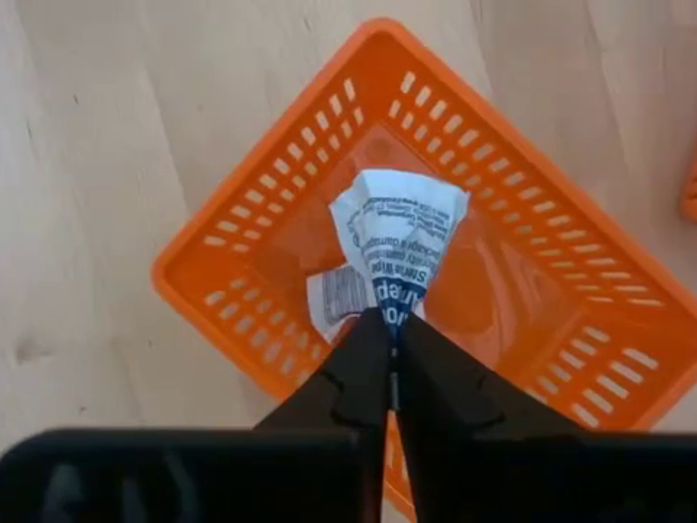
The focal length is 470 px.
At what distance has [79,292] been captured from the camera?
0.677 feet

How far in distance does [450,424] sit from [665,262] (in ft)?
0.625

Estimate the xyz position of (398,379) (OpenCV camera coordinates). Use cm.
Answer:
(1.0, 2.3, 9.1)

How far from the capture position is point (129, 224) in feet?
0.665

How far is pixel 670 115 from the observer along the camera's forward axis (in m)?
0.198

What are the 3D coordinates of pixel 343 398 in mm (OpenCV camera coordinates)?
(-1, 19, 65)

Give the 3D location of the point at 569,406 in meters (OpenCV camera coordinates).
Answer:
(0.083, 0.054, 0.176)

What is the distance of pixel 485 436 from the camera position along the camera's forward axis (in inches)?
2.15

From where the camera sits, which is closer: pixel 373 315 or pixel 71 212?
pixel 373 315

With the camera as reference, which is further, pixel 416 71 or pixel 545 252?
pixel 545 252

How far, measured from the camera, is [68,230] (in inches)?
8.01

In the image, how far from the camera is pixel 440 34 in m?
0.196

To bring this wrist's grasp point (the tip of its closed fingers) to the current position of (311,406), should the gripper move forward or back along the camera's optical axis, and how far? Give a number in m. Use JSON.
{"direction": "back", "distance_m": 0.046}

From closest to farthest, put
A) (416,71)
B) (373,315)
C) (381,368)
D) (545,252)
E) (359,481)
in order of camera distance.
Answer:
(359,481), (381,368), (373,315), (416,71), (545,252)

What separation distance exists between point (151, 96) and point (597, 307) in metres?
0.205

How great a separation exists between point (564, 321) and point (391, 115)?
11.4cm

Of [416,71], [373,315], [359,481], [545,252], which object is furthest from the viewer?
[545,252]

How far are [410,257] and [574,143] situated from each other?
13.4 cm

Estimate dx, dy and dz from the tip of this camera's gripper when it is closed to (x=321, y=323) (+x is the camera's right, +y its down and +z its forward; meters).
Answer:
(-0.021, 0.008, 0.091)

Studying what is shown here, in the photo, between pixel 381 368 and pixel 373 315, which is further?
pixel 373 315

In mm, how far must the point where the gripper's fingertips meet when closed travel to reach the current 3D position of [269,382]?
64

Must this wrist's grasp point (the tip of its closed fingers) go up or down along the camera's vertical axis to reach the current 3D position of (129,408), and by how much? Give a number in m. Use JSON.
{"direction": "down", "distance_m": 0.048}

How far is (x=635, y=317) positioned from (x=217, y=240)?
154 millimetres

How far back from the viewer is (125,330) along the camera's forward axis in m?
0.208

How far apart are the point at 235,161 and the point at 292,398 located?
0.152 metres

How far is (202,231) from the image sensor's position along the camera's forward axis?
151mm

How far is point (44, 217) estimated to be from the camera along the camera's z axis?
203 millimetres
